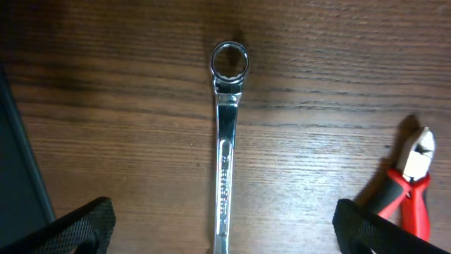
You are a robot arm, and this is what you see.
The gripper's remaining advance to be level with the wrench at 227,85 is 0.040 meters.
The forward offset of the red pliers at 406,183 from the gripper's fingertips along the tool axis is 0.035 meters.
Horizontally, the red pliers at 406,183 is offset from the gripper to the right.
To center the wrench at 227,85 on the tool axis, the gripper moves 0.002 meters right and 0.043 meters up.
